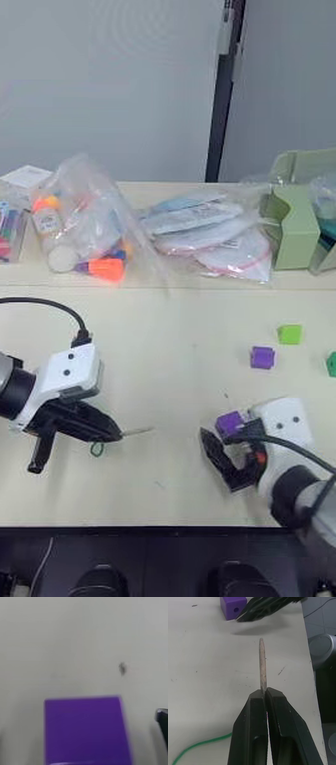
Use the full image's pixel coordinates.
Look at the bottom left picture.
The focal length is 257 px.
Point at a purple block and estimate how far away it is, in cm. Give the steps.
Position in the image: (85, 741)
Opposite edges: (44, 747), (128, 742)
Apparent span = √((128 - 44)² + (747 - 742)²) = 84 px
True span ≈ 2.8 cm
Depth = focal length × true span / apparent span = 257 × 2.8 / 84 = 8.6 cm
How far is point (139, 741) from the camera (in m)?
0.11
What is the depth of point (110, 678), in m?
0.14
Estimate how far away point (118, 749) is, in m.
0.08
